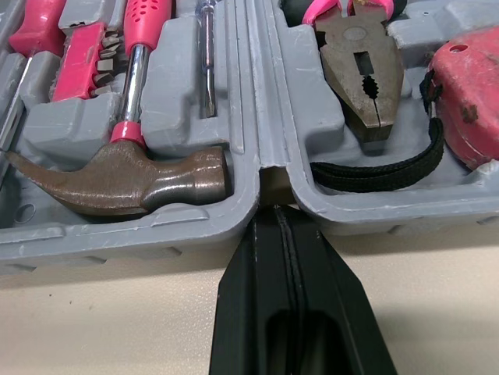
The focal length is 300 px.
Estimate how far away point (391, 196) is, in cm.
8.1
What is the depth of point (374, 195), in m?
0.08
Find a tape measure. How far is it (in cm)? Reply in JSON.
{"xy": [468, 101], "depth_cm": 8.8}
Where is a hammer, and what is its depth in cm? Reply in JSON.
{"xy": [125, 183], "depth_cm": 9.2}
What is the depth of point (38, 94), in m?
0.13
